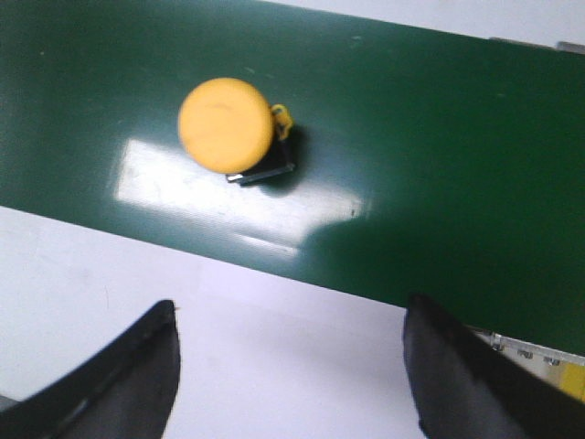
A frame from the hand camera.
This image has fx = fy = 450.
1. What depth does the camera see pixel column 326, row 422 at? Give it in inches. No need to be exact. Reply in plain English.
12 inches.
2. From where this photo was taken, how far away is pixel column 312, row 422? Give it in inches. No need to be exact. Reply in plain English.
Approximately 12 inches.
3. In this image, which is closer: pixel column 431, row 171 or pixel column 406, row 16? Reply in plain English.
Pixel column 431, row 171 is closer to the camera.
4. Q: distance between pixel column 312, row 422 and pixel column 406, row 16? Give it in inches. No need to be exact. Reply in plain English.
Approximately 11 inches.
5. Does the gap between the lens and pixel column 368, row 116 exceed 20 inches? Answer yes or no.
no
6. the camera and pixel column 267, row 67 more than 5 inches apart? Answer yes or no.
yes
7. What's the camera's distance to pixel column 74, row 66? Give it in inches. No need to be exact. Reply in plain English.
10 inches or so.
